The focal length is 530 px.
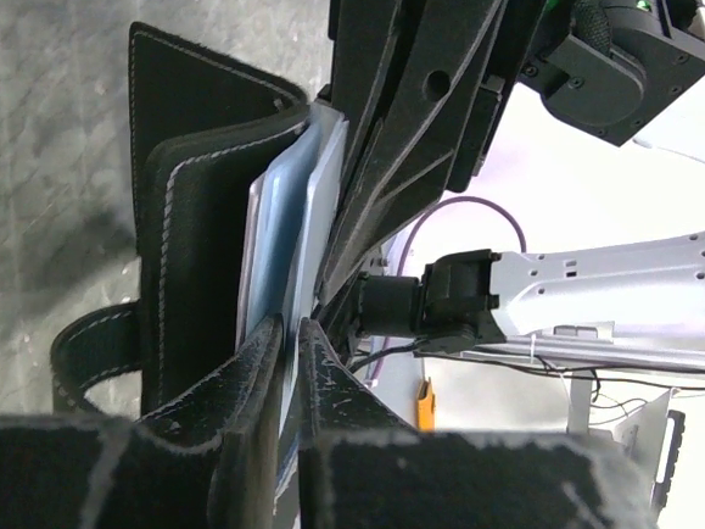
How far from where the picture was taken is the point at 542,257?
1.541 ft

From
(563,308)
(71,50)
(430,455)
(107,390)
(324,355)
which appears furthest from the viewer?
(563,308)

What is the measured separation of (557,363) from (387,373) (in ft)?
0.966

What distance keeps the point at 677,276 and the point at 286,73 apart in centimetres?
32.7

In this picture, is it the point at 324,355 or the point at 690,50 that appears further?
the point at 690,50

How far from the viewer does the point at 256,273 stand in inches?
5.20

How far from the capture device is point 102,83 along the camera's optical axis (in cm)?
21.7

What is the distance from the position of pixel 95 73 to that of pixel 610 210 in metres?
0.673

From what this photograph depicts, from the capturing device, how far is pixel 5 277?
0.175 m

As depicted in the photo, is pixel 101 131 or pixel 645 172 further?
pixel 645 172

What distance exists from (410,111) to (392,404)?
637 millimetres

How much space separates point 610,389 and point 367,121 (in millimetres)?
838

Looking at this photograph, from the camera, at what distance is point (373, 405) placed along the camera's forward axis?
8.6 cm

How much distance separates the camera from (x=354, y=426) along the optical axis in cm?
7.7

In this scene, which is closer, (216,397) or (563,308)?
(216,397)

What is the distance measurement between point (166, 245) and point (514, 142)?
26.00 inches

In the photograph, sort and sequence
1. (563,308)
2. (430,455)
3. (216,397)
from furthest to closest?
(563,308), (216,397), (430,455)

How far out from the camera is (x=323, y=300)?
18.7 cm

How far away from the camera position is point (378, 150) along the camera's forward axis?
175 millimetres

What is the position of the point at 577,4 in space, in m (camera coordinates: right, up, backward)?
(0.099, 0.115, -0.238)

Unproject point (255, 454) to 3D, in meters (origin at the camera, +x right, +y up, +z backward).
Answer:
(-0.015, -0.028, -0.077)

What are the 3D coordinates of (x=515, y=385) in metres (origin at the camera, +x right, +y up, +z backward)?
(0.325, -0.243, -1.079)

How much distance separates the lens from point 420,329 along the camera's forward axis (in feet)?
1.663
